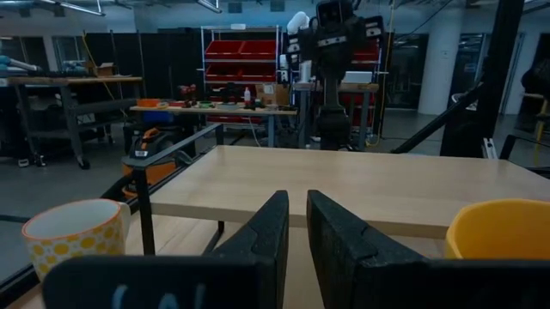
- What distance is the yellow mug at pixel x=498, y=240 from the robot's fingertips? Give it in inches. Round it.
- Approximately 5 in.
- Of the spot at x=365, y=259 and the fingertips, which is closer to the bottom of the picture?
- The spot at x=365, y=259.
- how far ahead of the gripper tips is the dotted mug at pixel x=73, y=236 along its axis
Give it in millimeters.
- Approximately 118 mm.
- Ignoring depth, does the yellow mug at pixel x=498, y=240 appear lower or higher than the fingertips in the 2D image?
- Lower.
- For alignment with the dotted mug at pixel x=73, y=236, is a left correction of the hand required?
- Yes.
